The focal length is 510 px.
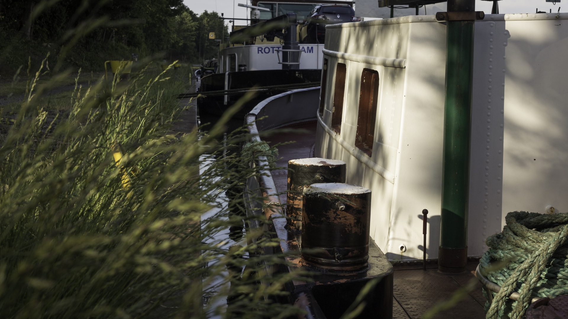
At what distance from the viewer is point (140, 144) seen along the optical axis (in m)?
1.55

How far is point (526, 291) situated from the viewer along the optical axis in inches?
76.2

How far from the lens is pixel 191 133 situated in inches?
62.2

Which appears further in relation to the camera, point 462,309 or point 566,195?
point 566,195

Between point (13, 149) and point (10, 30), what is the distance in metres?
29.8

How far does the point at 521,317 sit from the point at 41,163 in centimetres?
177

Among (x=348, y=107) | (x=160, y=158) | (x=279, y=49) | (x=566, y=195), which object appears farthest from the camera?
(x=279, y=49)

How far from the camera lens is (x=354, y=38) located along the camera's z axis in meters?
5.07

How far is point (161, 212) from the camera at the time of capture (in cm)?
181

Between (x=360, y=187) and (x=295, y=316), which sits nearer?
(x=295, y=316)

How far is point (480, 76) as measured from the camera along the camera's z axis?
351 cm

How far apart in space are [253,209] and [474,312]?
1431 mm

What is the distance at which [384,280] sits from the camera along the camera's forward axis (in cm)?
263

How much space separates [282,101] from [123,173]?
9480 millimetres

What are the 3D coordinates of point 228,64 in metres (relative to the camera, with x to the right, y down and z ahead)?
(-1.83, -3.13, 16.81)

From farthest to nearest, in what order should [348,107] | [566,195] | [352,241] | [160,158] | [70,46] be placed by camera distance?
[348,107]
[566,195]
[352,241]
[160,158]
[70,46]

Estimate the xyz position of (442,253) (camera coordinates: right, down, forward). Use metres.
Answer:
(1.07, 0.63, 3.46)

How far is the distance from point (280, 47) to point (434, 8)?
34.4 feet

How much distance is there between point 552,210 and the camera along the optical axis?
11.6 feet

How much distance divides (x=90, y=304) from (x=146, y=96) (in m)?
4.31

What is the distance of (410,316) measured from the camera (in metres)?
2.96

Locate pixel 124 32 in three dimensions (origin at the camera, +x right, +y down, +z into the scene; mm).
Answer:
(-15111, -12081, 48656)

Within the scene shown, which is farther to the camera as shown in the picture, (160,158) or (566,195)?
(566,195)
